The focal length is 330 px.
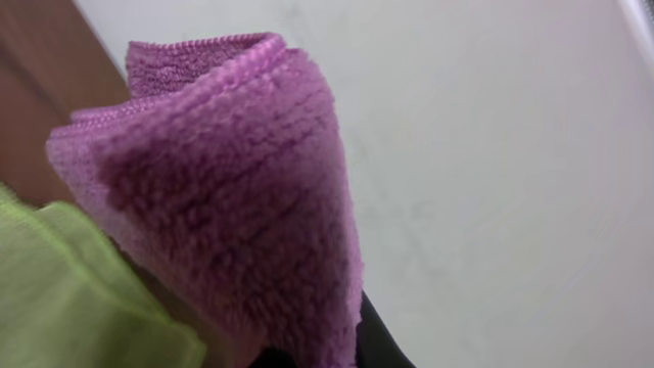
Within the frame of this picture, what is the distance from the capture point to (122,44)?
1.011ft

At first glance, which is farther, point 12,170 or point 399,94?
point 399,94

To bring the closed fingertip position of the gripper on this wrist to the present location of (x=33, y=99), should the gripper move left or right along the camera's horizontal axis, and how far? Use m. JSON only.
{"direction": "left", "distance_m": 0.198}

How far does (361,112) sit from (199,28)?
0.171 m

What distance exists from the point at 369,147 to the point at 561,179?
0.543 ft

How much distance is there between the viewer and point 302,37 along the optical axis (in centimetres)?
29.4

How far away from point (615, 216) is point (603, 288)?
0.069 metres

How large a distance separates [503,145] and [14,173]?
13.66 inches

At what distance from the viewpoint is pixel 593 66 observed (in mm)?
256

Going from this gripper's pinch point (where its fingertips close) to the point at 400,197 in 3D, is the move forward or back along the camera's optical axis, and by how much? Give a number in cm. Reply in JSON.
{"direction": "forward", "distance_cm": 21.6}

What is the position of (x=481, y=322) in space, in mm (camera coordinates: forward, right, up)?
(323, 149, -135)

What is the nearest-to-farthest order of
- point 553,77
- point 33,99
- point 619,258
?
point 33,99 < point 553,77 < point 619,258

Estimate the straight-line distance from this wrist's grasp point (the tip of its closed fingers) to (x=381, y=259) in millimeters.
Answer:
243

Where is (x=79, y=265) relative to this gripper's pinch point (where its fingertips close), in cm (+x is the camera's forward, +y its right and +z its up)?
(9.0, -14.1, -1.2)

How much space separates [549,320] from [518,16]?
0.893ft

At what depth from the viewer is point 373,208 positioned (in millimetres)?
319

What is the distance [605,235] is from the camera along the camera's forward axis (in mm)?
284

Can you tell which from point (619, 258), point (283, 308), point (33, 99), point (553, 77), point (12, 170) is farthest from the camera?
point (619, 258)

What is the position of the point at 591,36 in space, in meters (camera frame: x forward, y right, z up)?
(0.252, 0.201, 0.114)

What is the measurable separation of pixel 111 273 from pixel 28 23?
0.652 feet

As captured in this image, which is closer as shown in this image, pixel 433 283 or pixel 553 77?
pixel 553 77

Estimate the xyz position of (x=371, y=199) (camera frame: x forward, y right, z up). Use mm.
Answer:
(317, 40, -14)

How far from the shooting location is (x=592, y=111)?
26.3 centimetres

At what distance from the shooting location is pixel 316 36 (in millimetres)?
292

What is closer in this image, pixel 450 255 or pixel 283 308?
pixel 283 308

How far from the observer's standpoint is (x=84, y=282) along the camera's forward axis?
0.184 metres

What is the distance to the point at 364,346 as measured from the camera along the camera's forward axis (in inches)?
2.41
